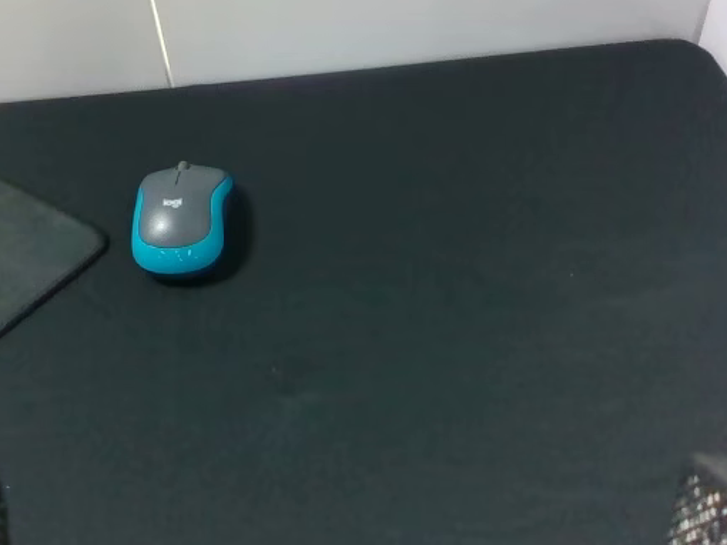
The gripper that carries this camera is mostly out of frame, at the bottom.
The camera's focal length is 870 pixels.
Prompt: Relative to the TCP, is the mouse off to the right? True or false?
Response: false

Prompt: Forward gap along the gripper's pointing direction between gripper tips and the mouse (cm)?
Response: about 37.7 centimeters

